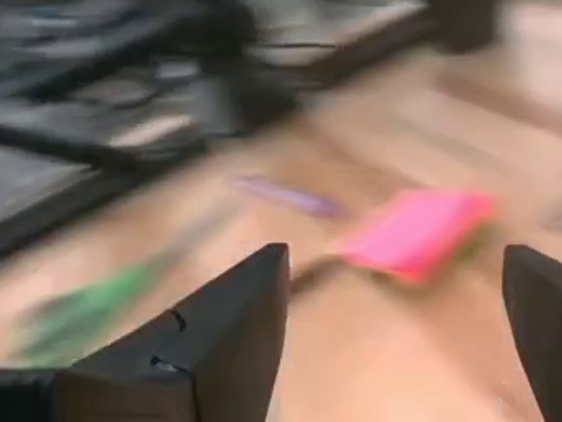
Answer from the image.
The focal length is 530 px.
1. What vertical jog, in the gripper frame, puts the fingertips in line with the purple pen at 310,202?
down by 11.1 cm
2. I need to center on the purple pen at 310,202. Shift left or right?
left
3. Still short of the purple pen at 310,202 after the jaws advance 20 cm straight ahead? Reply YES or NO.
YES
